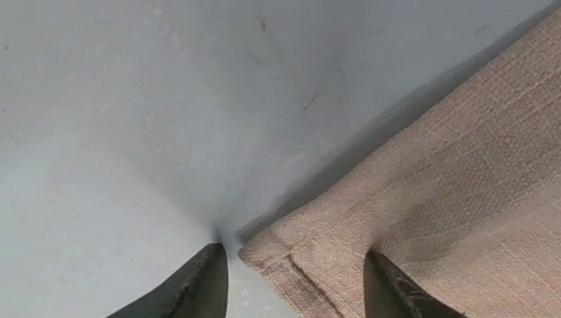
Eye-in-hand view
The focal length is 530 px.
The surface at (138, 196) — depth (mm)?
about 142 mm
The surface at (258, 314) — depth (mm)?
about 169 mm
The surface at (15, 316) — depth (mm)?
about 180 mm
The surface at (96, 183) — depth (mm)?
about 139 mm
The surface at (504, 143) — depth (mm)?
about 122 mm
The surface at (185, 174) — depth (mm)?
about 136 mm
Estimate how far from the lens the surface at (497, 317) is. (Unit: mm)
about 160 mm
